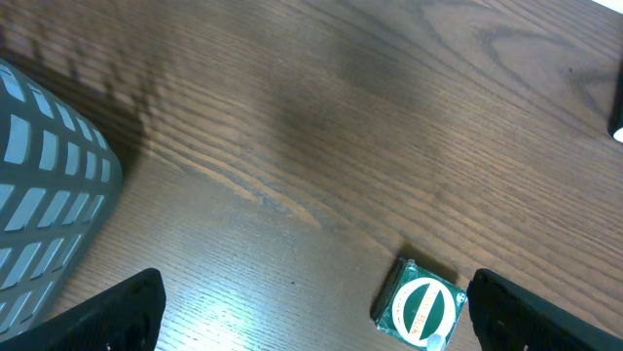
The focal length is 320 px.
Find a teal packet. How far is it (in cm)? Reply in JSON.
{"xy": [421, 301], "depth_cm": 26.8}
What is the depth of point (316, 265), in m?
0.29
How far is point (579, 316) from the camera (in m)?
0.31
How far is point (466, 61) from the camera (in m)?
0.33
